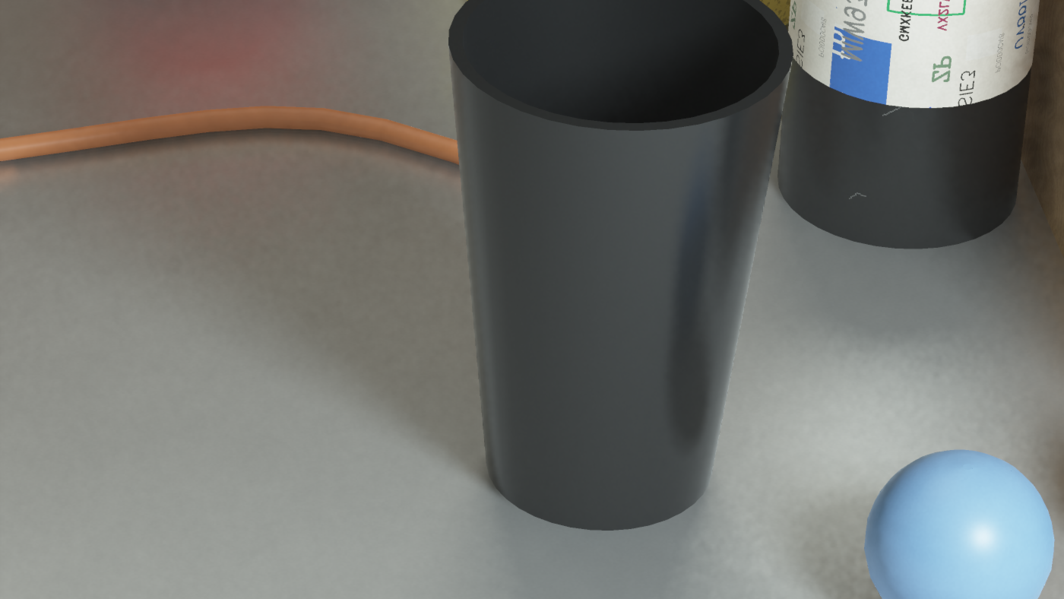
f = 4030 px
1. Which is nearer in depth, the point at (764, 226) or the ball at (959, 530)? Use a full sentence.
Of the point at (764, 226) and the ball at (959, 530), the one in front from the camera's view is the ball at (959, 530).
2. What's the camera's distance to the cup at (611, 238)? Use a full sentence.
Seen from the camera, the cup at (611, 238) lies at a depth of 33 inches.
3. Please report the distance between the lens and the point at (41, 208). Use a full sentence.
The point at (41, 208) lies at roughly 39 inches from the camera.
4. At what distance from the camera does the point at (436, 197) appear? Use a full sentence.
The estimated depth of the point at (436, 197) from the camera is 39 inches.
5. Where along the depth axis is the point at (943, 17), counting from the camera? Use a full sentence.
The point at (943, 17) is at a depth of 37 inches.
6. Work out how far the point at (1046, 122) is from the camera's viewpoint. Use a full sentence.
The point at (1046, 122) is at a depth of 39 inches.
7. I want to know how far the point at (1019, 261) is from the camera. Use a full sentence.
The range from the camera to the point at (1019, 261) is 39 inches.
